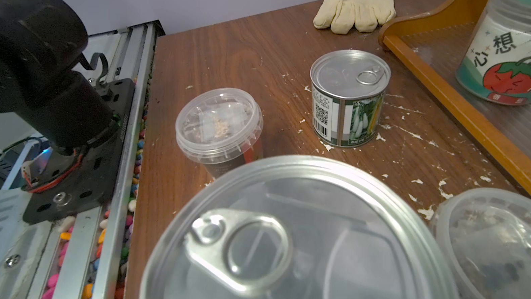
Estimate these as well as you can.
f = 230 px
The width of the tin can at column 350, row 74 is 6.3 cm.
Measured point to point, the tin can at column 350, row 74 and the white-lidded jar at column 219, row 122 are 12.5 cm apart.
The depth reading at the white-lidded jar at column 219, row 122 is 18.8 cm.
